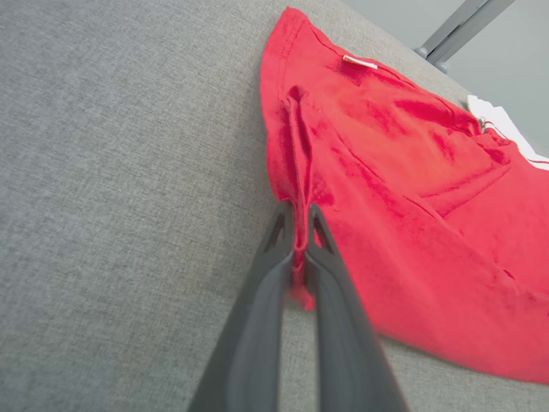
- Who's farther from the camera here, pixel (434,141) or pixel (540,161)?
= pixel (540,161)
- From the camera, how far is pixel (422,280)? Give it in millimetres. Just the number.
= 170
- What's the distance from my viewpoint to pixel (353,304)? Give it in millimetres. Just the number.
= 66
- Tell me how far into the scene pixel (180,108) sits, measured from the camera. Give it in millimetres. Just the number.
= 154
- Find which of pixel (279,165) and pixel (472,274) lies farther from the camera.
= pixel (472,274)
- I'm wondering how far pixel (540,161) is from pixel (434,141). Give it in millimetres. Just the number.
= 192
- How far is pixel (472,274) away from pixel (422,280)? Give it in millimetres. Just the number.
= 43
